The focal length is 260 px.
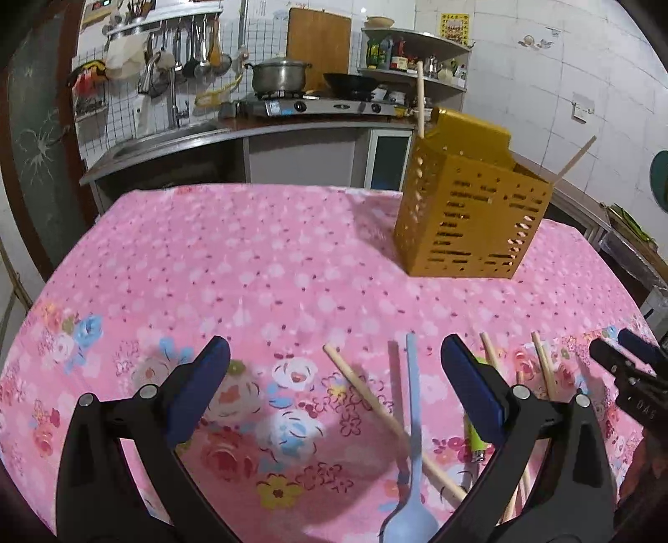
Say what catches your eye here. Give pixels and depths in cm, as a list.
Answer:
- pink flowered table (251, 267): 24.2 cm
- yellow utensil holder (470, 213): 21.1 cm
- light blue spoon (416, 451): 12.6 cm
- wooden chopstick (376, 407): 15.1 cm

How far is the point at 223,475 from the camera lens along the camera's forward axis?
4.05 inches

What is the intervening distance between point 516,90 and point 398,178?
3.394 feet

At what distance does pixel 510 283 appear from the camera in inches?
10.23

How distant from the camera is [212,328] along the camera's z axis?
0.184 m

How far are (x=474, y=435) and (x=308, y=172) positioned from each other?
1132mm

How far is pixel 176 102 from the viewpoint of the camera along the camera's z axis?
90.1cm

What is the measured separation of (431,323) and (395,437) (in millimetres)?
106

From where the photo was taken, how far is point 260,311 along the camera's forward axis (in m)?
0.204

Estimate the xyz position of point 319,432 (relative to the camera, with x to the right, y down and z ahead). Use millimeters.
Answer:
(-9, 102, 135)

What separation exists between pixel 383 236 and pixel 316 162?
35.82 inches

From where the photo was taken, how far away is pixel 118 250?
0.239 meters

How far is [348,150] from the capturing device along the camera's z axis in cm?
115.4

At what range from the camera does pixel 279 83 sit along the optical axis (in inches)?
34.72

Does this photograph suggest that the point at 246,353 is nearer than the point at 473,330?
Yes

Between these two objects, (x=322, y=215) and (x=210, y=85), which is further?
(x=210, y=85)

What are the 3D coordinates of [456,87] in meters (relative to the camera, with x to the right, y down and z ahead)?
(0.807, -1.175, 1.259)

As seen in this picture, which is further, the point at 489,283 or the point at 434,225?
the point at 489,283
